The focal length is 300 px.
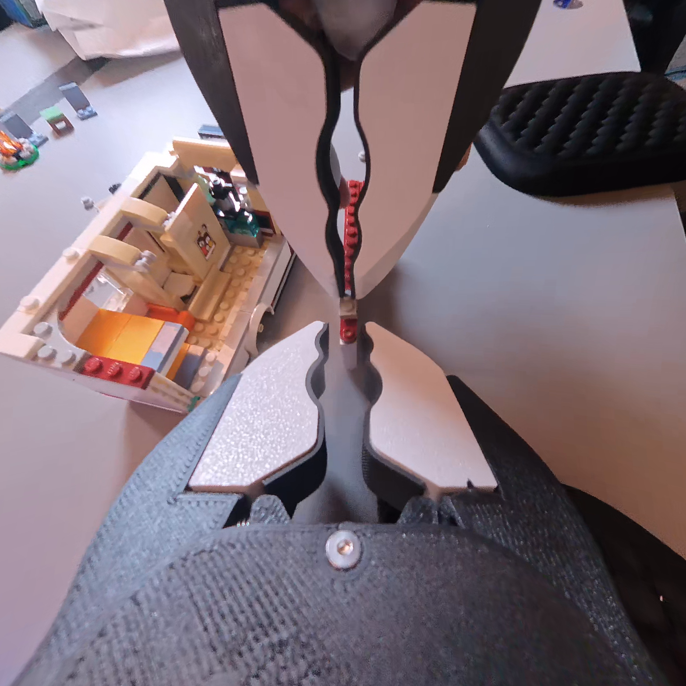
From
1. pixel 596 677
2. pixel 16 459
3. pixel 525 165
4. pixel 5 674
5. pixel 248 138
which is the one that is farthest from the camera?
pixel 525 165

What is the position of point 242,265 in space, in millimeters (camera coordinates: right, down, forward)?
(-61, -47, 181)

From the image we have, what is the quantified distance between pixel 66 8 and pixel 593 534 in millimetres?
626

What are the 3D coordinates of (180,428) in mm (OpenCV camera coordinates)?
(-42, 22, 76)

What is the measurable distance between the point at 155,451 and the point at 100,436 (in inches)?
4.85

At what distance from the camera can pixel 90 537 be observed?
5.38 inches

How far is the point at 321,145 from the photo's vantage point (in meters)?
0.097

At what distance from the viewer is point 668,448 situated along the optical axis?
143 millimetres

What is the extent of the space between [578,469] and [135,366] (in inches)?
7.79

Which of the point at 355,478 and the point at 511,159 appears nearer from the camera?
the point at 355,478

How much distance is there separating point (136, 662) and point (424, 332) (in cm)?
16.6

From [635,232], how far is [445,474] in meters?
0.251

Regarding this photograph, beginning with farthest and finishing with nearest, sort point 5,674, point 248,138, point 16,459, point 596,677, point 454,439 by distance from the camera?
point 16,459 → point 5,674 → point 248,138 → point 454,439 → point 596,677

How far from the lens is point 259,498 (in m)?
0.060

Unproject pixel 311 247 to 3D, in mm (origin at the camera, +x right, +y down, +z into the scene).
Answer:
(-12, -37, 116)

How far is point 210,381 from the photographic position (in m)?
0.142

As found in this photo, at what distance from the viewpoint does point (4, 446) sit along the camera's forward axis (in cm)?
15.6

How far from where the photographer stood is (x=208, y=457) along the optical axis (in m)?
0.069

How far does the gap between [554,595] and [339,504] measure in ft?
0.353

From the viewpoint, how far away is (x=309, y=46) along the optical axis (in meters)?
0.078

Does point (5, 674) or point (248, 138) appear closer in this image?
point (248, 138)

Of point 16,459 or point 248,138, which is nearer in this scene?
point 248,138

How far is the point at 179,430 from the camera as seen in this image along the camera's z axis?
0.076 m
